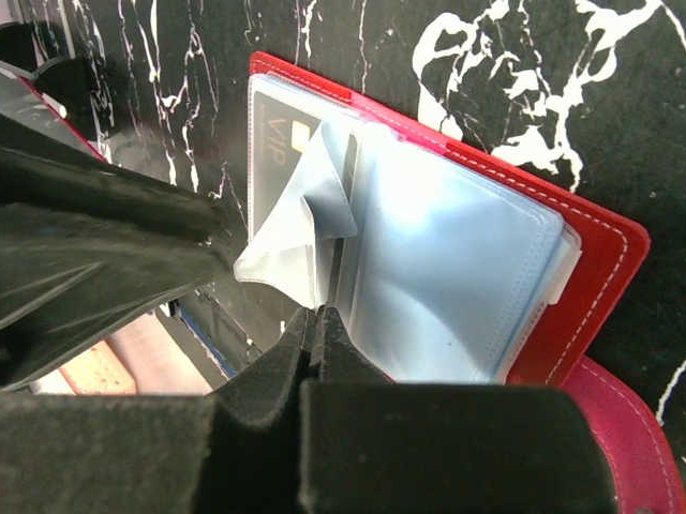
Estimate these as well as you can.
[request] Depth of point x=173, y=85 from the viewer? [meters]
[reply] Around 0.264 meters
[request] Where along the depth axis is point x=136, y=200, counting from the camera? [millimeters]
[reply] Around 144 millimeters
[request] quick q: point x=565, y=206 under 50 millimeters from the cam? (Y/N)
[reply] N
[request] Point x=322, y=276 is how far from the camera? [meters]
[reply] Around 0.190 meters
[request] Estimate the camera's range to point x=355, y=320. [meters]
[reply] Around 0.190 meters
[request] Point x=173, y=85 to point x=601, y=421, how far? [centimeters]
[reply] Around 26.0 centimeters
